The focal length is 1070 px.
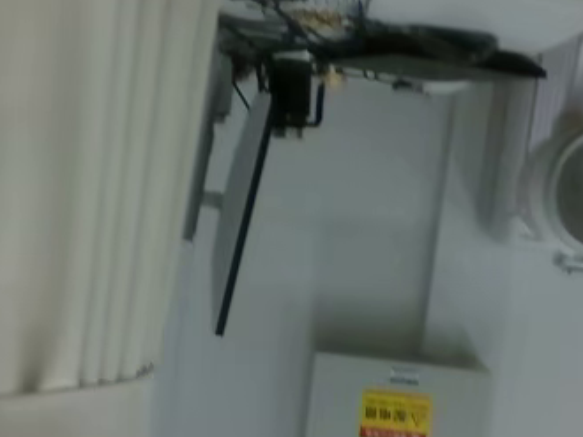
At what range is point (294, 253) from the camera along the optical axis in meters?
2.823

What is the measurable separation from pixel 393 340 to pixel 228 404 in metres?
0.474

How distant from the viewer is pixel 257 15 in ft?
4.752

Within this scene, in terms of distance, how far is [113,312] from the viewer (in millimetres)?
743

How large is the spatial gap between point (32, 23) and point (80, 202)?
11.6 centimetres

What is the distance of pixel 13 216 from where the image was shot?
0.686 metres

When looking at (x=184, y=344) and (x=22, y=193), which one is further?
(x=184, y=344)

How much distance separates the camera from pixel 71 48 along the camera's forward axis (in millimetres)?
666

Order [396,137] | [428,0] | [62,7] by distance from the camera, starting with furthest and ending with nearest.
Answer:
[396,137]
[428,0]
[62,7]

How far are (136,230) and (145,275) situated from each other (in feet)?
0.118

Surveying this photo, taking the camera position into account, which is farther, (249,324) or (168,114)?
(249,324)

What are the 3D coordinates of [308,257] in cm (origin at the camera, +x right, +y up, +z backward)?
(4.4, -10.2, -282.3)

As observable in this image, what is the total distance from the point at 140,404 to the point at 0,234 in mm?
184

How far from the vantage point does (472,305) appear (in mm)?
2814

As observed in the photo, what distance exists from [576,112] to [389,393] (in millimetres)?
906

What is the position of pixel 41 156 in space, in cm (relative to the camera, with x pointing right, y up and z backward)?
(-15.8, 3.9, -67.8)

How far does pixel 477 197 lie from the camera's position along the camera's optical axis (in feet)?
9.105

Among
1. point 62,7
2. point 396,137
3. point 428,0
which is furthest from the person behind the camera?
point 396,137

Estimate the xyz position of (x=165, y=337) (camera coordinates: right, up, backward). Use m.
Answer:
(-0.098, -0.092, -0.825)

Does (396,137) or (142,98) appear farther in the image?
(396,137)

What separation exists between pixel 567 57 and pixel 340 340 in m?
0.943

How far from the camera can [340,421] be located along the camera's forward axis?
9.343ft

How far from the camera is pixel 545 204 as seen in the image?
2331 mm
